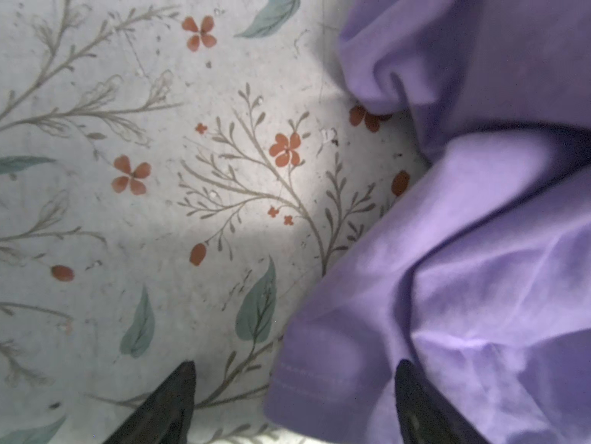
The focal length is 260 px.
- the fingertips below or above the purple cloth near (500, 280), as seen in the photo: below
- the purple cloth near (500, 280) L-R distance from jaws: 6.5 cm to the right
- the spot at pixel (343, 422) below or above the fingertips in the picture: below
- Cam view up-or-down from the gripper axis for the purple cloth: up
